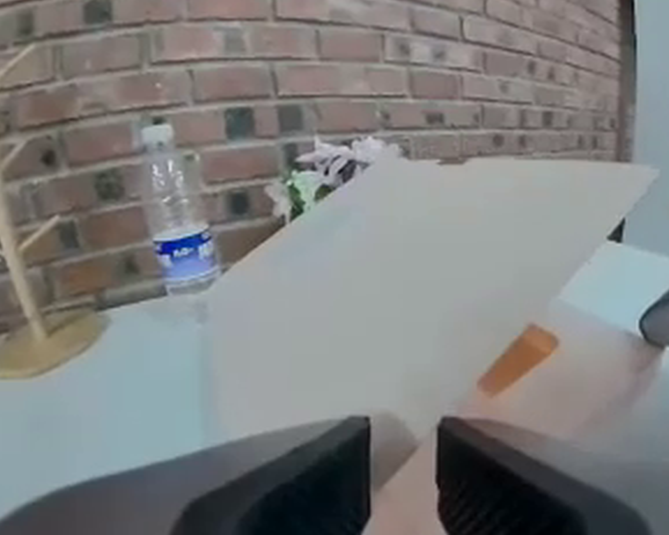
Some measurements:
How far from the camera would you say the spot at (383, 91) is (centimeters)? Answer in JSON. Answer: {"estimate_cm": 55.6}
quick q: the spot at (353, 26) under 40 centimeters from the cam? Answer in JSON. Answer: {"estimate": false}
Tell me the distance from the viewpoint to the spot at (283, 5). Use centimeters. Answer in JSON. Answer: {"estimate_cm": 45.7}
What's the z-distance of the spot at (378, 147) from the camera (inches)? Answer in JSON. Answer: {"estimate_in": 19.4}
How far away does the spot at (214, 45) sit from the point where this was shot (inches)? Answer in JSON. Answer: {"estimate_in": 17.5}
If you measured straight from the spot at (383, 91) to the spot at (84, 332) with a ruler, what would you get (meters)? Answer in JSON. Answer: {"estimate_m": 0.570}
